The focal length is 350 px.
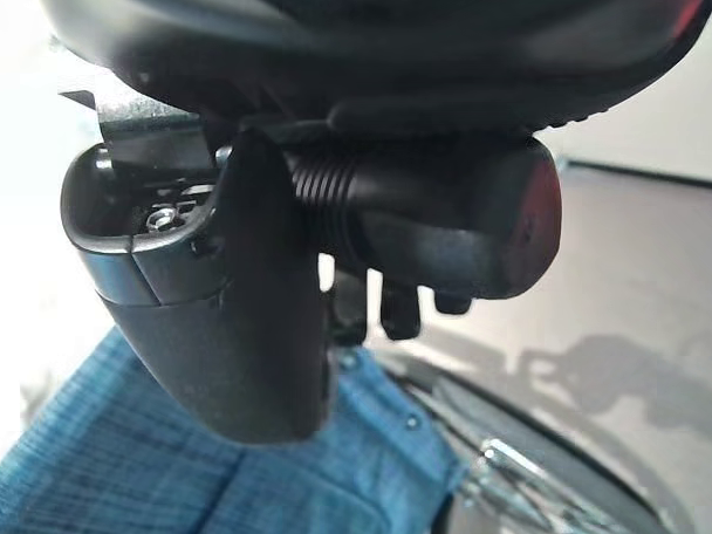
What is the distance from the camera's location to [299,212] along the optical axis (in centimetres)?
7.8

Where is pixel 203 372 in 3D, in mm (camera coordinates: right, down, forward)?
(-33, 23, 75)

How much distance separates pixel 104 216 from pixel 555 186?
0.091 meters

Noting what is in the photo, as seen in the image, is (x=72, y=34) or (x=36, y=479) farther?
(x=36, y=479)

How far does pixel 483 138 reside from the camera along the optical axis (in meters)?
0.069

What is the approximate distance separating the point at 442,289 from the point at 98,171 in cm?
7.1

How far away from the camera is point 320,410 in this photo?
0.099 metres

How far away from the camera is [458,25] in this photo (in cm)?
4.5

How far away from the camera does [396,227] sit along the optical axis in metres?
0.075

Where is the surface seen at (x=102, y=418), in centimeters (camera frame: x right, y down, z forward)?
(-10.4, 6.2, 14.3)

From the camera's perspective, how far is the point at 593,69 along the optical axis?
5.3 cm

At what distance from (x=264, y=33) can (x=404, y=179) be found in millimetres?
36

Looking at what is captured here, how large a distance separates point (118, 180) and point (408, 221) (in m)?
0.055

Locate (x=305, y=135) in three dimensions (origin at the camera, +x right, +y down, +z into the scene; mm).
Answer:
(-11, -28, 76)

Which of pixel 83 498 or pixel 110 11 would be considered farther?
pixel 83 498

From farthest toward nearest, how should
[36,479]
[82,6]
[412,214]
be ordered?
1. [36,479]
2. [412,214]
3. [82,6]

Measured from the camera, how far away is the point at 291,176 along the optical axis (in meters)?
0.075

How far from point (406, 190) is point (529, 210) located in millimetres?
26

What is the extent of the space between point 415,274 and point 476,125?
32 millimetres

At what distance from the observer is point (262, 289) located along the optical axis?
0.069 m

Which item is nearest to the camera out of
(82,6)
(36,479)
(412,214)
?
(82,6)

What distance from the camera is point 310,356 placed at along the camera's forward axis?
0.088 metres

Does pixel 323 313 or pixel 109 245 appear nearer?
pixel 109 245
